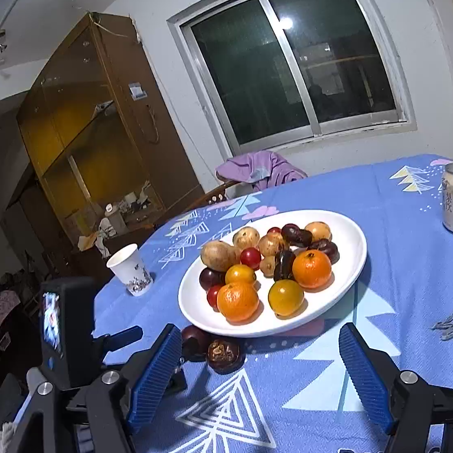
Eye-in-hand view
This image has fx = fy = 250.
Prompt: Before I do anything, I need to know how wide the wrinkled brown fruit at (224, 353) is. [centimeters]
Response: 3.8 centimeters

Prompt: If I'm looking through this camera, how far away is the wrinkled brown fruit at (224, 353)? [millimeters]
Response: 239 millimeters

